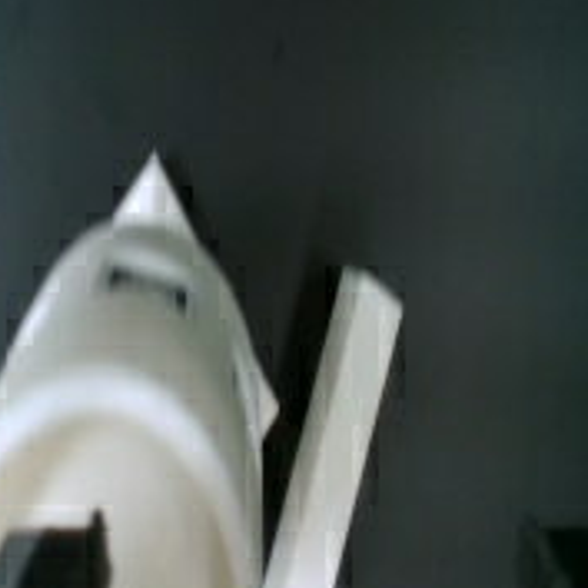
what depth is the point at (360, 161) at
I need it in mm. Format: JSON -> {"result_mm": 252}
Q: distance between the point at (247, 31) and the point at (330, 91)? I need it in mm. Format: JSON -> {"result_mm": 42}
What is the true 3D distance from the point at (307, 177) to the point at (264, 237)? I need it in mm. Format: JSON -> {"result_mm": 26}
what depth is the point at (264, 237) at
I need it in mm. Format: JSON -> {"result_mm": 244}
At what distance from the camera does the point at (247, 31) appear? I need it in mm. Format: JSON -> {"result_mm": 238}
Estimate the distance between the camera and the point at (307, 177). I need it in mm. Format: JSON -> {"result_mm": 247}
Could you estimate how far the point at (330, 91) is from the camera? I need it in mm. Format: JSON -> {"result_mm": 247}
